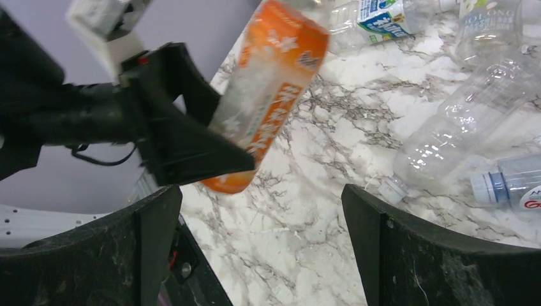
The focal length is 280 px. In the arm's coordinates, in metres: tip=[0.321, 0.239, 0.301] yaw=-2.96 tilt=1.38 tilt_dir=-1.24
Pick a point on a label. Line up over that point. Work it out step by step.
Label: pixel (382, 17)
Spot straight below the gripper: (399, 245)
Offset right in the image ≈ 0.058 m (measured in the arm's xy plane; from this camera angle, the point appears left of the landing spot)
Offset up in the image ≈ 0.316 m
Image right, in the arm's axes = (cos(yaw), sin(yaw)) = (cos(-2.96), sin(-2.96)) = (-0.984, -0.181)
Image up, in the arm's axes = (-sin(yaw), cos(yaw)) = (0.181, -0.984)
Move = offset right * image right + offset up * image up = 0.058 * (-0.984, -0.181) + 0.316 * (0.181, -0.984) = (0.000, -0.321) m
New position = tip + move = (0.321, 0.239) + (0.000, -0.321) = (0.321, -0.082) m
Distance to move = sqrt(0.000^2 + (-0.321)^2) = 0.321 m
Lined up before moving (within 0.02 m)? 0.321 >= 0.02, so no
